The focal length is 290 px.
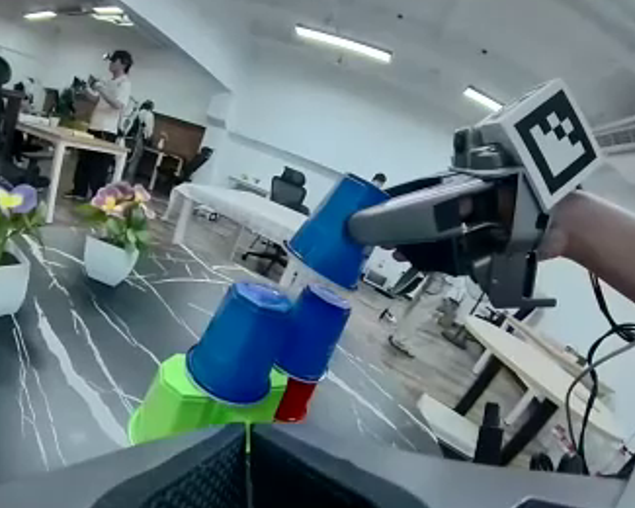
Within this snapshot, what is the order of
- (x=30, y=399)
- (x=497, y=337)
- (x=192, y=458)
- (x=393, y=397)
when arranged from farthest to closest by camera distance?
(x=497, y=337) > (x=393, y=397) > (x=30, y=399) > (x=192, y=458)

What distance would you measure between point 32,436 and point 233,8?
16.681ft

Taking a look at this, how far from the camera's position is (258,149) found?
4.71 metres

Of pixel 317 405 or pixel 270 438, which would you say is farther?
pixel 317 405

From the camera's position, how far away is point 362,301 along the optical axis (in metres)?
3.82

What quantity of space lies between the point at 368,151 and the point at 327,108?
3.019ft

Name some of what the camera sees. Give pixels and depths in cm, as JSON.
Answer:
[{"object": "green cup", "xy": [180, 401], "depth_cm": 17.6}, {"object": "blue cup", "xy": [247, 338], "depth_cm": 19.1}, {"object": "red cup", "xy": [292, 401], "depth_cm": 30.0}]

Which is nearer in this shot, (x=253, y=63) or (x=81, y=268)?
(x=81, y=268)

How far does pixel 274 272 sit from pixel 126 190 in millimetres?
2970

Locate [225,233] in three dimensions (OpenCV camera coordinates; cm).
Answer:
(-122.5, -29.2, 387.1)

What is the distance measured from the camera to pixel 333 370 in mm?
466

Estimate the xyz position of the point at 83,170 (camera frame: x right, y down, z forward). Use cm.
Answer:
(-238.1, -94.4, 243.9)

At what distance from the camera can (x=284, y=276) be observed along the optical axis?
1.64 meters

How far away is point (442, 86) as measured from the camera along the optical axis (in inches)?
159.43

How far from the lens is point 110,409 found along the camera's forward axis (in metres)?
0.20

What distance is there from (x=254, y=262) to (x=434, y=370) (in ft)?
7.23

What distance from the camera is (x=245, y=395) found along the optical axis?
0.20m

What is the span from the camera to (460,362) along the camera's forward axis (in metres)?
3.41
